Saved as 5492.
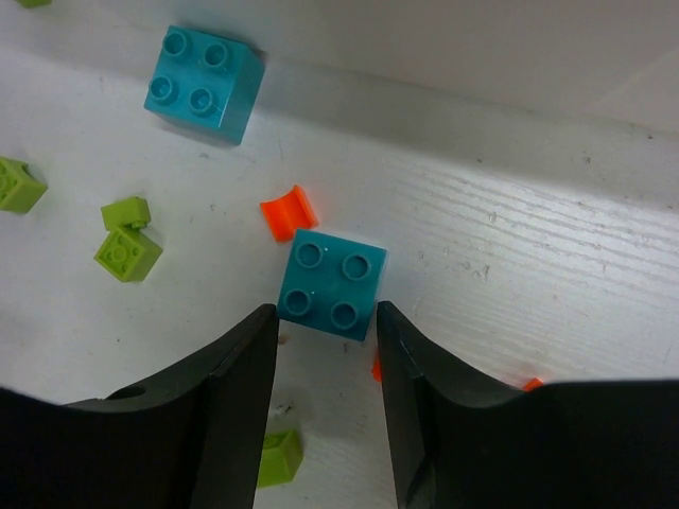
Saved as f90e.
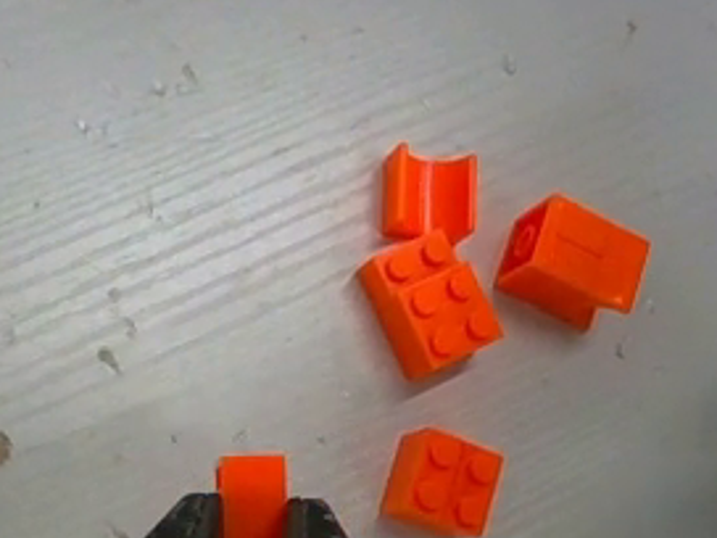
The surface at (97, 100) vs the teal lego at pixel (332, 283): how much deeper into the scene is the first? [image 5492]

3.7cm farther.

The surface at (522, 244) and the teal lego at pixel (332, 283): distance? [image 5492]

Just about 6.9cm.

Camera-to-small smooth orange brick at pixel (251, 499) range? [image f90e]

The depth is 14.7cm.

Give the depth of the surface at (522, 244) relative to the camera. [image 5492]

The depth is 14.7cm.

